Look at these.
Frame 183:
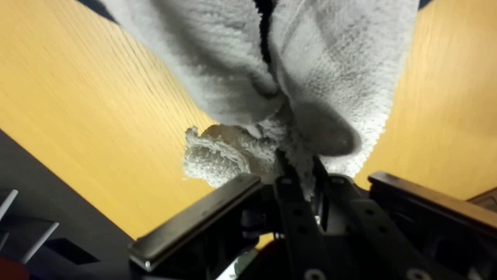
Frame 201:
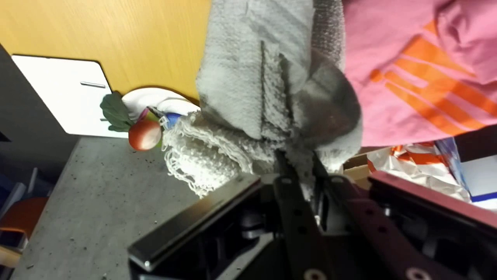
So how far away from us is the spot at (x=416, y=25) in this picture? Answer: 22.8 cm
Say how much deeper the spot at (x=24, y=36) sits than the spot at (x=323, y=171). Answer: 47.2 cm
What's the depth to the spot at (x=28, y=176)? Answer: 303.5 cm
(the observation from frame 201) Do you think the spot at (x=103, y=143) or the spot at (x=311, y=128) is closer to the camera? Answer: the spot at (x=311, y=128)
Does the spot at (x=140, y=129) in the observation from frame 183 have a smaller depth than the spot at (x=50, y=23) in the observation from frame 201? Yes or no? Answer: yes
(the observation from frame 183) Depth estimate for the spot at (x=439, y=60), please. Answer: 28.8 cm
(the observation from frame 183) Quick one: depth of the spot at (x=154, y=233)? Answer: 9.4 cm
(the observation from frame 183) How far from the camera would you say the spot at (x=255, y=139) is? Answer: 16.6 cm
